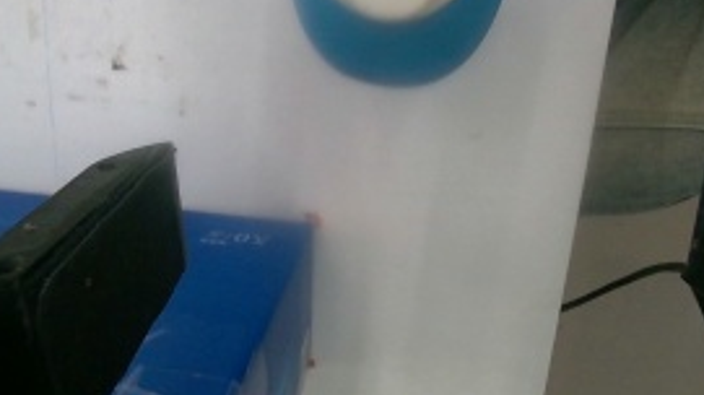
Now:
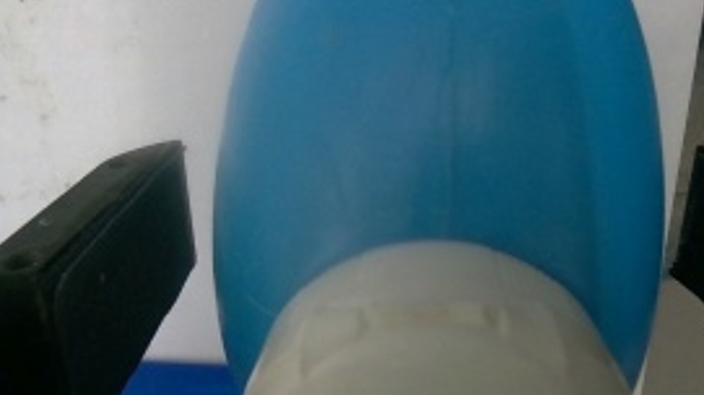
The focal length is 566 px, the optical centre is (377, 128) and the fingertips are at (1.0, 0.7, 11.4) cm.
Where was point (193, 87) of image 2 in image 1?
out of view
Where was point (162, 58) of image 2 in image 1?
out of view
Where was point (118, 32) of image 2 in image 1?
out of view
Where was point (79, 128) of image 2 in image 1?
[136, 1]
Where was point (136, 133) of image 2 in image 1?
[182, 10]
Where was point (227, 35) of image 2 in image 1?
out of view
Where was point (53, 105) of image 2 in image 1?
out of view
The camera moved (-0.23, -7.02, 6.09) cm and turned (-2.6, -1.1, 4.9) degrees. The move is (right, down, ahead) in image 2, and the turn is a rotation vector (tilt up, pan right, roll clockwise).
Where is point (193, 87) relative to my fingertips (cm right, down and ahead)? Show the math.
In image 1: out of view, so can't triangulate
Depth ≈ 22.7 cm
Right of the camera = (x - centre x) * depth / focal length = (193 - 377) * 22.7 / 566 = -7.4 cm
Down from the camera = (y - centre y) * depth / focal length = (87 - 128) * 22.7 / 566 = -1.6 cm
Offset = (right, down, depth) - fingertips = (-7.4, -1.6, 22.7) - (1.0, 0.7, 11.4) = (-8.4, -2.3, 11.3) cm
If I closed now, would that point be between the fingertips? no
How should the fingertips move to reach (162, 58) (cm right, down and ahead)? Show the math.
In image 1: out of view, so can't triangulate
Depth ≈ 22.4 cm
Right of the camera = (x - centre x) * depth / focal length = (162 - 377) * 22.4 / 566 = -8.5 cm
Down from the camera = (y - centre y) * depth / focal length = (58 - 128) * 22.4 / 566 = -2.8 cm
Offset = (right, down, depth) - fingertips = (-8.5, -2.8, 22.4) - (1.0, 0.7, 11.4) = (-9.5, -3.5, 11.0) cm
If I closed now, would that point be between the fingertips? no
